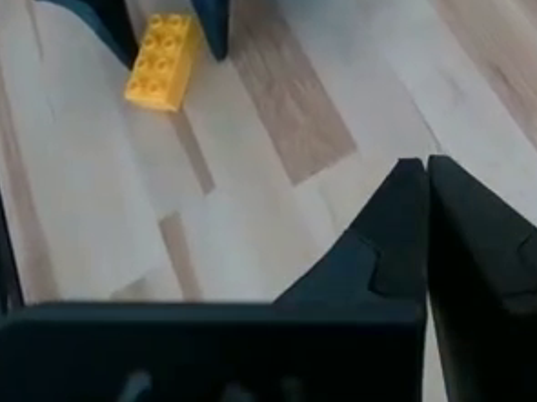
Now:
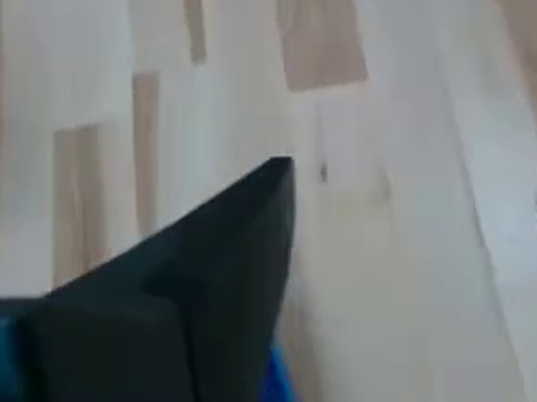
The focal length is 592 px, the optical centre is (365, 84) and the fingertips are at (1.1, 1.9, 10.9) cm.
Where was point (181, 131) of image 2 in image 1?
[213, 256]
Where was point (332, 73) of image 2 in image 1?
[325, 155]
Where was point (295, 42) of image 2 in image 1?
[286, 141]
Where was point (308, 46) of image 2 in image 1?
[297, 139]
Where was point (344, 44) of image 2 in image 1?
[328, 125]
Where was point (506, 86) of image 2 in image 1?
[483, 102]
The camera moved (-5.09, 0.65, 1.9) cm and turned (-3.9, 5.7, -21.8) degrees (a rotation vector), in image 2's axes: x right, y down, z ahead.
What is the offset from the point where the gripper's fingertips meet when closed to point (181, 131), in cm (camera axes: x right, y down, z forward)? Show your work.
In image 1: (213, 256)
Lens distortion: small
Corrected for the turn = (213, 256) rotated by (3.9, -5.7, 21.8) degrees = (105, 138)
Shift in x = 105 - 181 = -76 px
Pixels from centre = 105 - 365 = -260 px
Depth = (focal length · move right - pixels from centre · move ahead) / shift = (592 · (-5.09) - (-260) · 1.9) / (-76) = (-3013.28 - (-494)) / (-76) = -2519.28 / (-76) = 33.1 cm
Right of the camera = (x - centre x) · depth / focal length = (181 - 365) · 33.1 / 592 = -10.3 cm
Down from the camera = (y - centre y) · depth / focal length = (131 - 84) · 33.1 / 592 = 2.6 cm
From the fingertips = (right, down, depth) - fingertips = (-10.3, 2.6, 33.1) - (1.1, 1.9, 10.9) = (-11.4, 0.7, 22.2) cm
Between the fingers? no
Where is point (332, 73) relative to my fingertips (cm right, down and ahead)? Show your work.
In image 1: (325, 155)
Lens distortion: small
Corrected for the turn = (325, 155) rotated by (3.9, -5.7, 21.8) degrees = (251, 85)
Shift in x = 251 - 332 = -81 px
Pixels from centre = 251 - 365 = -114 px
Depth = (focal length · move right - pixels from centre · move ahead) / shift = (592 · (-5.09) - (-114) · 1.9) / (-81) = (-3013.28 - (-216.6)) / (-81) = -2796.68 / (-81) = 34.5 cm
Right of the camera = (x - centre x) · depth / focal length = (332 - 365) · 34.5 / 592 = -1.9 cm
Down from the camera = (y - centre y) · depth / focal length = (73 - 84) · 34.5 / 592 = -0.6 cm
From the fingertips = (right, down, depth) - fingertips = (-1.9, -0.6, 34.5) - (1.1, 1.9, 10.9) = (-3.0, -2.5, 23.6) cm
Between the fingers? no
